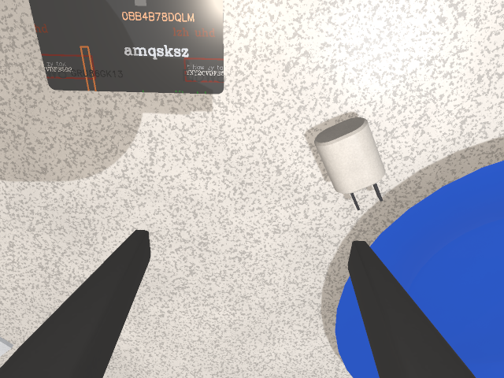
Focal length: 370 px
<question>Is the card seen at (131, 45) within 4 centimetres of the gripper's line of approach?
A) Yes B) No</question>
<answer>B</answer>
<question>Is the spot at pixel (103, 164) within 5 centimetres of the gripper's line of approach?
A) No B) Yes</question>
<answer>A</answer>
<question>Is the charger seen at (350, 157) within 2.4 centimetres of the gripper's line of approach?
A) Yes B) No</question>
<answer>B</answer>
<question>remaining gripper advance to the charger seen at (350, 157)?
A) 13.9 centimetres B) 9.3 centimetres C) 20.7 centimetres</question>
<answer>B</answer>
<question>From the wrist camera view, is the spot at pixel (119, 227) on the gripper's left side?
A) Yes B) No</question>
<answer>A</answer>
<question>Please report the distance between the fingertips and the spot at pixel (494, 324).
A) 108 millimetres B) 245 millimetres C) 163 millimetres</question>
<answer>B</answer>
